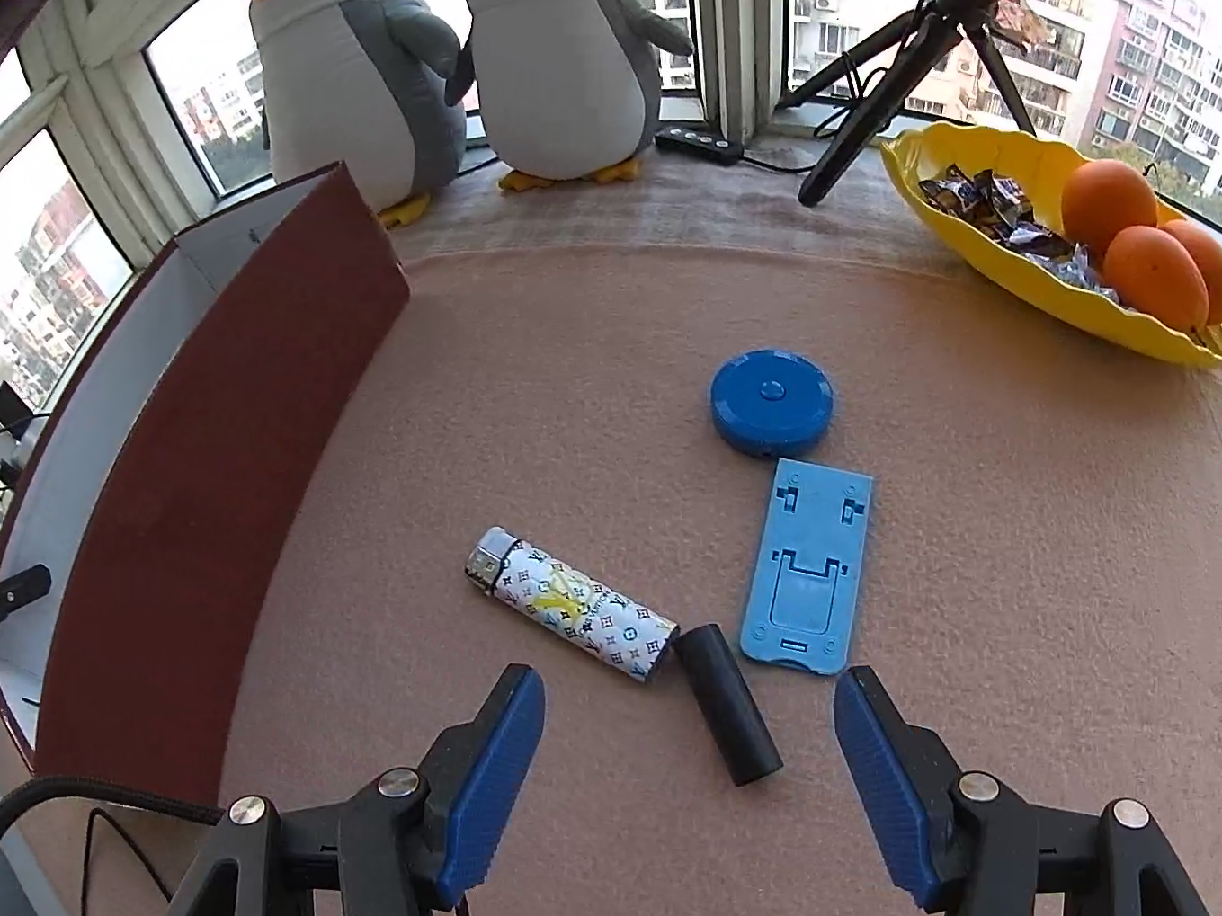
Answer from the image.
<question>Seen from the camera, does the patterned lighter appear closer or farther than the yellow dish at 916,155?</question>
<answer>Closer</answer>
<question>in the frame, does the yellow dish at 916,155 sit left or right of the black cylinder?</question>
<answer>Right</answer>
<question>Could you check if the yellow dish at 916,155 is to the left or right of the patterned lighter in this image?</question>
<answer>Right</answer>
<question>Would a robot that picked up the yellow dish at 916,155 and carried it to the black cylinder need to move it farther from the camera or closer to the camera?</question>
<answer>Closer</answer>
